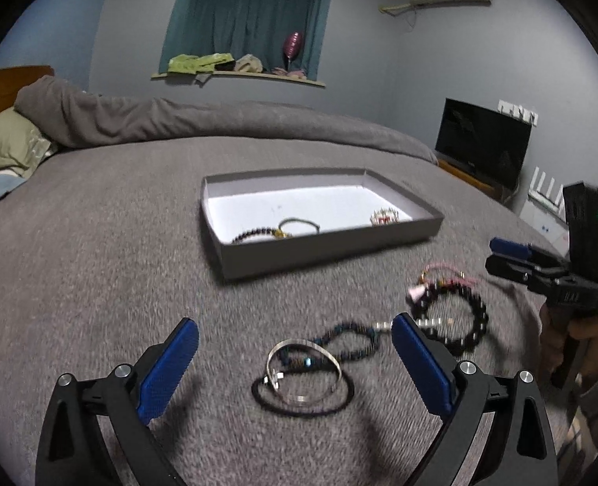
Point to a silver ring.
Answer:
(301, 400)

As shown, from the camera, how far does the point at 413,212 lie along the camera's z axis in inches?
13.61

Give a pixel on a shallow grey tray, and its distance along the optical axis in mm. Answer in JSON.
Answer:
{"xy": [327, 251], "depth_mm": 224}

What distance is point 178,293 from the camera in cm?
17.9

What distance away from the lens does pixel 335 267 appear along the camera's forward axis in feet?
0.752

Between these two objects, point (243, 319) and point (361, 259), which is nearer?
point (243, 319)

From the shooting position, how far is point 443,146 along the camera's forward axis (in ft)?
4.789

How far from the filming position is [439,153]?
1553 millimetres

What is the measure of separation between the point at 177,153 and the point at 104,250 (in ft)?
1.375

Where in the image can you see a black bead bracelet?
[469,318]

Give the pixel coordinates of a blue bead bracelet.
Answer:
(351, 341)

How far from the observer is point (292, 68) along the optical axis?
86.17 inches

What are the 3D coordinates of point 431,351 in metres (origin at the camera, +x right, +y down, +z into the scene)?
(0.050, 0.040, 0.074)

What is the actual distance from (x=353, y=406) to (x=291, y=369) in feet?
0.153

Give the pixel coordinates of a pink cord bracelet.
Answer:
(449,274)

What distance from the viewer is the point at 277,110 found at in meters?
0.784

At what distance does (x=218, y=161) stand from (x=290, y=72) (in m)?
2.232

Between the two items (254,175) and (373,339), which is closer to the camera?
(373,339)

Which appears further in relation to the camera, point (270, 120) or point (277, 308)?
point (270, 120)

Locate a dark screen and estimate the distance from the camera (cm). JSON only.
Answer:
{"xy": [481, 148], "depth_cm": 116.2}

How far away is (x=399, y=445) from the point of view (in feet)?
0.319

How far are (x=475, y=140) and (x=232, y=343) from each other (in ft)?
5.808

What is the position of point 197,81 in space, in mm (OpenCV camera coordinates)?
(-879, -1423, 1637)
